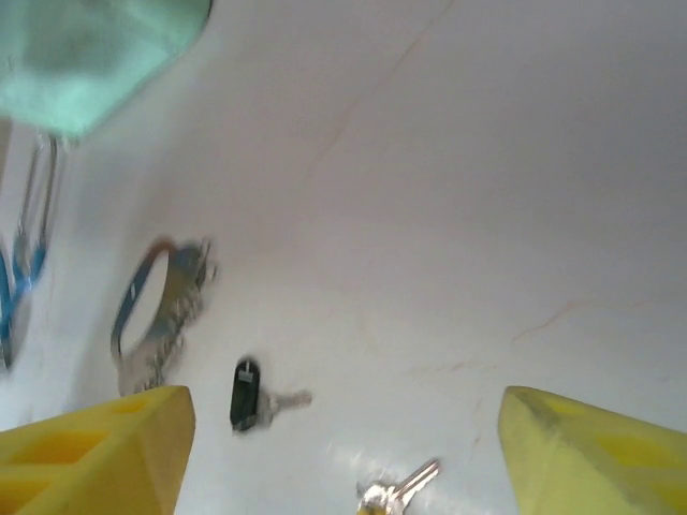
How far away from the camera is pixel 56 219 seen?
0.464 metres

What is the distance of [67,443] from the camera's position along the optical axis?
0.072 metres

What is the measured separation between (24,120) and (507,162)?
454mm

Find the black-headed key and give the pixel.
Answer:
(244, 394)

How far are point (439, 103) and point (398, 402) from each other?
16.2 centimetres

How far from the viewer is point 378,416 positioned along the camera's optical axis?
0.746 ft

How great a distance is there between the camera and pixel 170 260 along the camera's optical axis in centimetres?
34.2

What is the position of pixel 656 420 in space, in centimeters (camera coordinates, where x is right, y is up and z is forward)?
(12.3, -6.4, 16.3)

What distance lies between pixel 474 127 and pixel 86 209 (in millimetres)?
393

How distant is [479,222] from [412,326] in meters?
0.063

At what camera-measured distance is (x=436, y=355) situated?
214mm

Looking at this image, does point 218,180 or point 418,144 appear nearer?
point 418,144

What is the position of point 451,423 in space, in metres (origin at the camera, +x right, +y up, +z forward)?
(0.054, -0.081, 0.206)

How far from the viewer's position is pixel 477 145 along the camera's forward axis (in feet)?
0.702

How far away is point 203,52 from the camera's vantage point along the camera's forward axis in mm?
349

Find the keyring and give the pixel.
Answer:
(150, 311)

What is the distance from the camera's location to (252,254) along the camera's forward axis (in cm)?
29.2

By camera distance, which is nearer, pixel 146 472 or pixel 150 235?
pixel 146 472

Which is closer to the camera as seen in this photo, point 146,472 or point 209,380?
point 146,472
